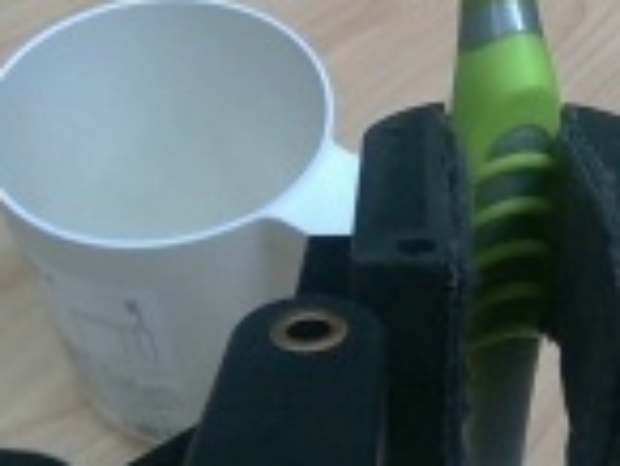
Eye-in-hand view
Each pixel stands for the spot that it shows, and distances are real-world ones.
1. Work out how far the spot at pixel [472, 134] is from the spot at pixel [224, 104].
Approx. 14.4 centimeters.
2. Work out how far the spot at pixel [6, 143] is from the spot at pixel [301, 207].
Approx. 7.0 centimeters.
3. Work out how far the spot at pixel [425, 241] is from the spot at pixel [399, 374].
Approx. 1.2 centimeters.
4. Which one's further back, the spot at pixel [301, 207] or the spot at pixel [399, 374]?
The spot at pixel [301, 207].
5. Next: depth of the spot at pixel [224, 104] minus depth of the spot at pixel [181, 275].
Approx. 5.0 centimeters.
